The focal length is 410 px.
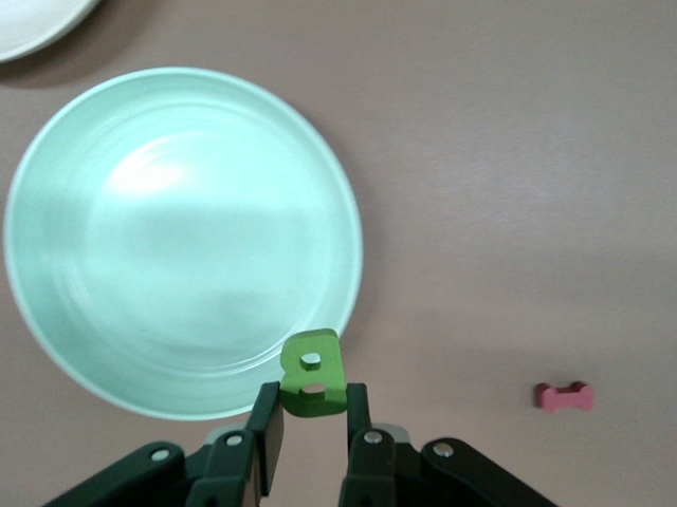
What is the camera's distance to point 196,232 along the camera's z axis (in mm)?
249

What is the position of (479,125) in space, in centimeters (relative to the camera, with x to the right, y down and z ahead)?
(8.3, -7.8, 24.4)

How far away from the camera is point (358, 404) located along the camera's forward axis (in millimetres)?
139

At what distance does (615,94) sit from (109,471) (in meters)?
0.302

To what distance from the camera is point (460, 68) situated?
9.45 inches

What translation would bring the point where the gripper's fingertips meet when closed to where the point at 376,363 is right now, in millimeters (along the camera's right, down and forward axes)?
(34, 10, 100)

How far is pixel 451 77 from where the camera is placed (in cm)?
24.1

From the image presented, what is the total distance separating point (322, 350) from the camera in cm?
14.6

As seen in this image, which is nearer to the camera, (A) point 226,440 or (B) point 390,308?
(A) point 226,440

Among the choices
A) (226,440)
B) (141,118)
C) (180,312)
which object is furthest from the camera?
(180,312)

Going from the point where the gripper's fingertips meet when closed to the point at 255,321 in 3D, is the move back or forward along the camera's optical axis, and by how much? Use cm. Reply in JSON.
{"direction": "forward", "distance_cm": 9.1}

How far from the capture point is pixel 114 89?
0.715 ft

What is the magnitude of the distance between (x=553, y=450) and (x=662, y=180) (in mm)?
187

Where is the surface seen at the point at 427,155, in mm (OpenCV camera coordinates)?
(53, -60, 247)

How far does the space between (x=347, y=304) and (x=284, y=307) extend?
0.146 ft

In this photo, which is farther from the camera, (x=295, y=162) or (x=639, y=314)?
(x=639, y=314)

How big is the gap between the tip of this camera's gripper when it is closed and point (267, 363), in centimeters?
9.2

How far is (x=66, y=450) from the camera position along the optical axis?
0.272 meters

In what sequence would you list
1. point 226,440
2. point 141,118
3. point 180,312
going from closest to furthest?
point 226,440, point 141,118, point 180,312

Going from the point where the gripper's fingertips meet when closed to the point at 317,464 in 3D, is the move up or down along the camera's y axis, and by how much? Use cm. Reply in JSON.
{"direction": "down", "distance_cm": 8.1}

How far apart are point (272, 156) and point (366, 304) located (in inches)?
4.22

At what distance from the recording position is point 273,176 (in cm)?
24.3

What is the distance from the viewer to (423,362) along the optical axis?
26.4 centimetres

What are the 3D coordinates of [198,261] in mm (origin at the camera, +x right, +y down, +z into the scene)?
(-87, 4, 251)

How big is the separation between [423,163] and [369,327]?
0.108 m

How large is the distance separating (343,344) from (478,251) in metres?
0.103
